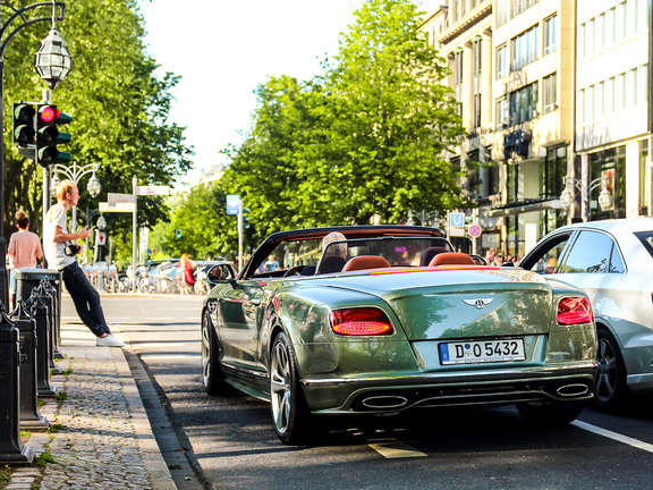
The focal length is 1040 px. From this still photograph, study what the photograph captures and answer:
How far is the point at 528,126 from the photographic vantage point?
177 ft

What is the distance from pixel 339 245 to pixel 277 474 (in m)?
2.18

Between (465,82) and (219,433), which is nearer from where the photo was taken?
(219,433)

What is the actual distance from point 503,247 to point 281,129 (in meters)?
14.0

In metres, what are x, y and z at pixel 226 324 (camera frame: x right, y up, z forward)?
(-0.83, -0.66, 8.67)

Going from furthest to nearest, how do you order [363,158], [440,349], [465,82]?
[465,82]
[363,158]
[440,349]

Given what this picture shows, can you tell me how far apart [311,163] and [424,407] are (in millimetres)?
40064

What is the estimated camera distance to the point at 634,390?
7.64m

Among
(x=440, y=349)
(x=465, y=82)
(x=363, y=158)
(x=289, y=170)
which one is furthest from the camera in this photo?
(x=465, y=82)

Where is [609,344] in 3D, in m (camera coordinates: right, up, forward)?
(2.14, -0.75, 7.87)

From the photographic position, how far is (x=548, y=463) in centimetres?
593

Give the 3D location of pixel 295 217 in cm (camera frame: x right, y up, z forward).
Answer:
(-142, 127, 4745)

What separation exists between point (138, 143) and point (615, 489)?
44.7 m

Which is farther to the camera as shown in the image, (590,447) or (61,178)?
(61,178)

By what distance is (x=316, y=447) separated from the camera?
6661mm

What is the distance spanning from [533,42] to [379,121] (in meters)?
13.5

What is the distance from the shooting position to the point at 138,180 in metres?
48.8

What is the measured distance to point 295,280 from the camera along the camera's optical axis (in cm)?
717

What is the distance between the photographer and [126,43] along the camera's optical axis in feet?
113

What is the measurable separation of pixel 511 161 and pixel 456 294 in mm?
51275

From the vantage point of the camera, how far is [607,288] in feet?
26.2

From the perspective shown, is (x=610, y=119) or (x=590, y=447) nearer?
(x=590, y=447)

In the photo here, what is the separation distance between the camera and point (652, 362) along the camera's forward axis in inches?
291
